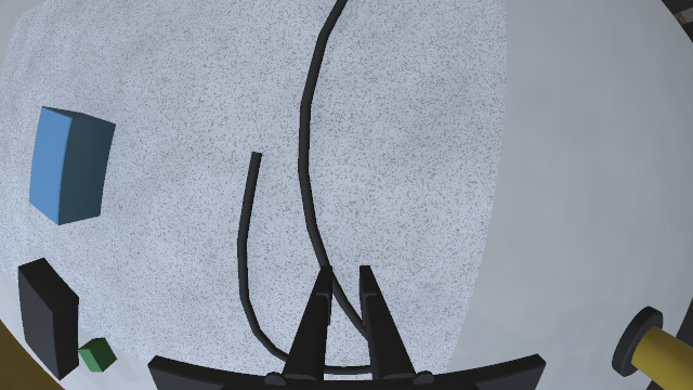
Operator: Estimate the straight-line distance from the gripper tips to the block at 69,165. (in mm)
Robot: 196 mm
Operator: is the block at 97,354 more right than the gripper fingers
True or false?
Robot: false
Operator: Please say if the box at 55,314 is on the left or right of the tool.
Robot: left
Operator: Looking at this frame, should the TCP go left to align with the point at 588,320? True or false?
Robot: false
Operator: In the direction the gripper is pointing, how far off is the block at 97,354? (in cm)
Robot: 1.4 cm
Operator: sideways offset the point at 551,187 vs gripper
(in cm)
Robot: 15.1 cm right
